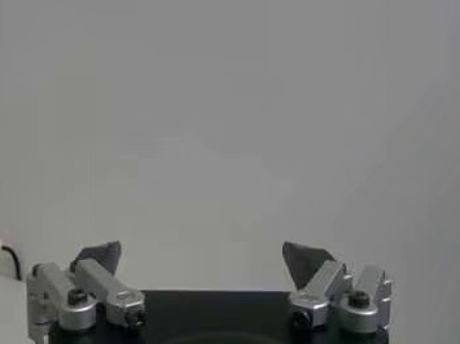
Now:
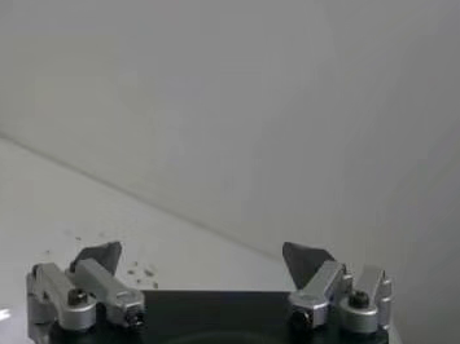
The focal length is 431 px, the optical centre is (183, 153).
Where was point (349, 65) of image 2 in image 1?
[366, 159]
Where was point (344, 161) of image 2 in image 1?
[385, 252]
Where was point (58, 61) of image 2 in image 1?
[83, 202]
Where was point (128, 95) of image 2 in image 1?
[156, 223]
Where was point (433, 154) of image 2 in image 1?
out of view
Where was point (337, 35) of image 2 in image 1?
[347, 133]
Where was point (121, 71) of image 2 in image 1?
[144, 202]
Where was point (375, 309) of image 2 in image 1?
on the gripper
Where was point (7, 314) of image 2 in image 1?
out of view
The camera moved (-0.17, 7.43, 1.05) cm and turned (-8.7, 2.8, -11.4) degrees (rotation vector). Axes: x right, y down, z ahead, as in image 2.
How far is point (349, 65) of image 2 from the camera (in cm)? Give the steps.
Same point in image 1: (366, 159)
Lens distortion: small
Without the rotation = (366, 159) rotated by (8.7, -2.8, 11.4) degrees = (344, 128)
Disparity in y = 128 - 65 = 63 px
Pixels from centre = 128 - 153 = -25 px
Depth = (focal length * move down - pixels from centre * move ahead) / disparity = (431 * 7.43 - (-25) * 1.05) / 63 = (3202.33 - (-26.25)) / 63 = 3228.58 / 63 = 51.2 cm
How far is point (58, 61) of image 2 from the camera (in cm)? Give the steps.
Same point in image 1: (83, 202)
Lens distortion: small
Without the rotation = (83, 202) rotated by (8.7, -2.8, 11.4) degrees = (60, 114)
Disparity in y = 114 - 61 = 53 px
Pixels from centre = 114 - 153 = -39 px
Depth = (focal length * move down - pixels from centre * move ahead) / disparity = (431 * 7.43 - (-39) * 1.05) / 53 = (3202.33 - (-40.95)) / 53 = 3243.28 / 53 = 61.2 cm
